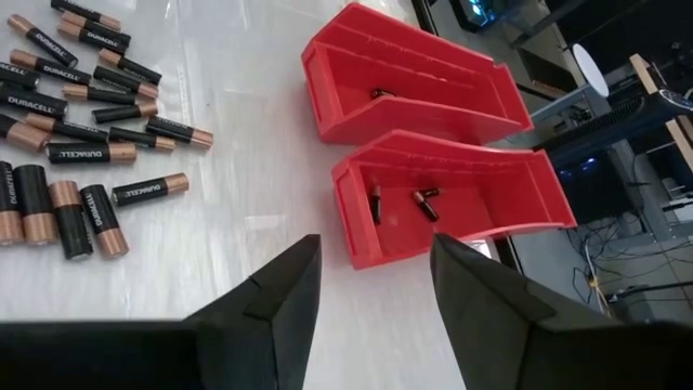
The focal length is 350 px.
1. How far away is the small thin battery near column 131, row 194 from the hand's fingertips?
approx. 202 mm
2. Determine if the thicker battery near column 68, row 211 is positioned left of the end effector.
yes
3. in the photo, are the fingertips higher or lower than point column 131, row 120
lower
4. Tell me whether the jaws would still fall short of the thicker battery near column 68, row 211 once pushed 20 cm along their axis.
no
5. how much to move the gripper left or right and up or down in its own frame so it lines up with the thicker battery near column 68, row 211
180 mm left; 30 mm down
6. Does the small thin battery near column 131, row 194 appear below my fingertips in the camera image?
no
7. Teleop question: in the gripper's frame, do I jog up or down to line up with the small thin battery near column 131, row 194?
down
